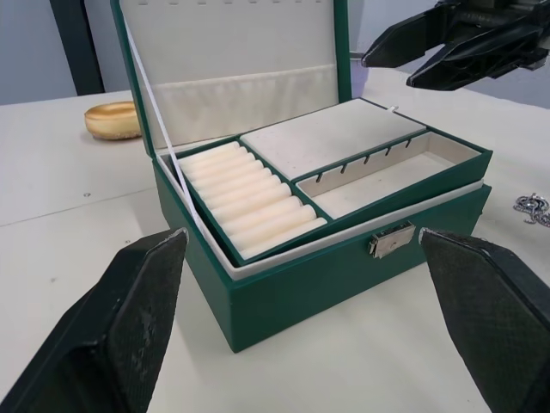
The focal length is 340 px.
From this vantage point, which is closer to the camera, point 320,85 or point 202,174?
point 202,174

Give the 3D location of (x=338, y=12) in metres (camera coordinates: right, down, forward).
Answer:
(0.065, -0.200, 0.345)

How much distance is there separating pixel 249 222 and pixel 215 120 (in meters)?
0.175

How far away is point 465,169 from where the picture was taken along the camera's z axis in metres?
0.236

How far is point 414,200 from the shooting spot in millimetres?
225

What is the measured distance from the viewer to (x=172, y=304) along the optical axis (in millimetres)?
87

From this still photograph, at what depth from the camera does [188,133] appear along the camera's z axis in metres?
0.345

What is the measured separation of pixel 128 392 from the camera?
61mm

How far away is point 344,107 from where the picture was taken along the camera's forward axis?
0.336 meters

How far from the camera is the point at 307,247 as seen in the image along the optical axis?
189 mm

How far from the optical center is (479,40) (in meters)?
0.193

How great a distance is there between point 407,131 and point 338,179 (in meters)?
0.080

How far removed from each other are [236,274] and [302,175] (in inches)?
4.23

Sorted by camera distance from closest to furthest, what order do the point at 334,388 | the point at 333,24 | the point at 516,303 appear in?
1. the point at 516,303
2. the point at 334,388
3. the point at 333,24

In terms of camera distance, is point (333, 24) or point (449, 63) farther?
point (333, 24)

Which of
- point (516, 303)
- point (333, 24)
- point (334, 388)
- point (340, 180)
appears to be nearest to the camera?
point (516, 303)

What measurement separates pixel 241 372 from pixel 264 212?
3.88 inches

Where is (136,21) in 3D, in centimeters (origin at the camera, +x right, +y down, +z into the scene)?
(-12.1, -16.2, 29.1)

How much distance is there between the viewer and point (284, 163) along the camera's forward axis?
27.3 centimetres

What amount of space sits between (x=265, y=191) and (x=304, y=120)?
0.112 m

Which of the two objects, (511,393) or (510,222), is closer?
(511,393)

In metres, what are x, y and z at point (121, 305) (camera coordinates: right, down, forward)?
(-0.028, 0.018, 0.060)

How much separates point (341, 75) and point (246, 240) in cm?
25.4
